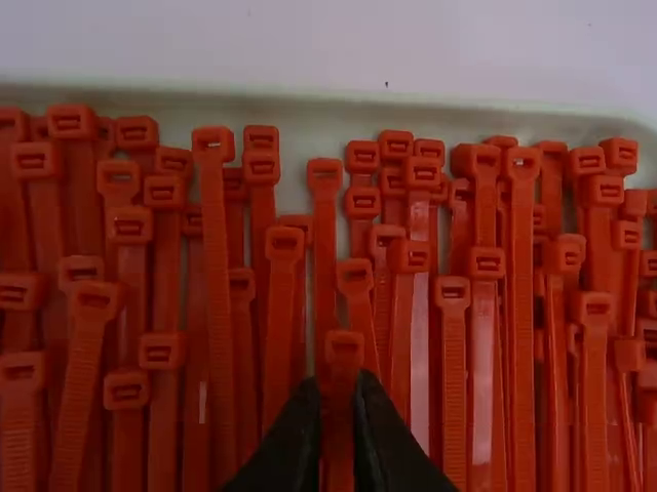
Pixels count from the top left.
Is pixel 321,469 less than 160 mm out from the lens?
Options: Yes | No

Yes

Tell me the distance between pixel 385,221 and pixel 346,83.
Options: 44 mm | 201 mm | 73 mm | 121 mm

44 mm

Has pixel 385,221 got more than 60 mm of space between it and the camera?
Options: No | Yes

Yes

